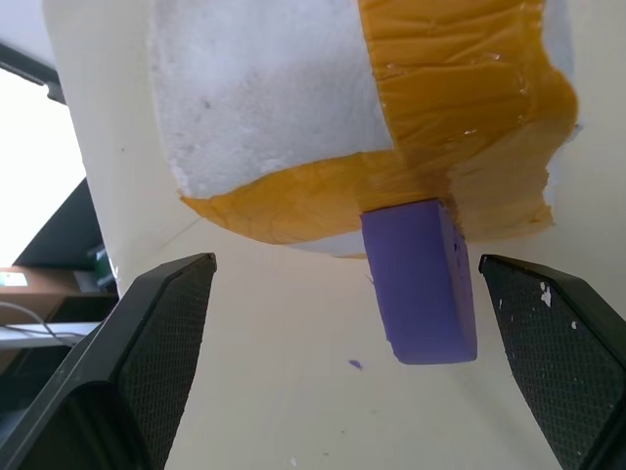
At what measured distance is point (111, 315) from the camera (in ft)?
0.222

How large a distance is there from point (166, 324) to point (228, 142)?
0.041 m

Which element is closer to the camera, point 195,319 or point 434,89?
point 434,89

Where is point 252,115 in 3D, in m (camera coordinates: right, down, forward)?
(-0.012, -0.024, 0.078)

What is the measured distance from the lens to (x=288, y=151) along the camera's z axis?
0.261 ft

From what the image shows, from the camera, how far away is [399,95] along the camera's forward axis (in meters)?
0.063

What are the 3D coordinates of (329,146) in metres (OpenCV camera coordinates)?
(0.003, -0.018, 0.076)

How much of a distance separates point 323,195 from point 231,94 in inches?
1.15

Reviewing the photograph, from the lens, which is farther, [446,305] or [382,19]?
[446,305]

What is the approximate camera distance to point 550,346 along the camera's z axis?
7.4 centimetres

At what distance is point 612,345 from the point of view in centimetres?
6.1

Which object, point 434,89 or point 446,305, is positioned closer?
point 434,89

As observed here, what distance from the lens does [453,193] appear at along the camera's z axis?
0.319ft

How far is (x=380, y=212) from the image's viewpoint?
8.7 centimetres

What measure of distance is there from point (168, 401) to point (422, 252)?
6.0 cm

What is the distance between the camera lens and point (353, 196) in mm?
89

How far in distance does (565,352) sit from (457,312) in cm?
2.3

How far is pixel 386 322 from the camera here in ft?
0.308

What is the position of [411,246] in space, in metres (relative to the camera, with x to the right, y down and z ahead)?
(0.022, 0.002, 0.087)
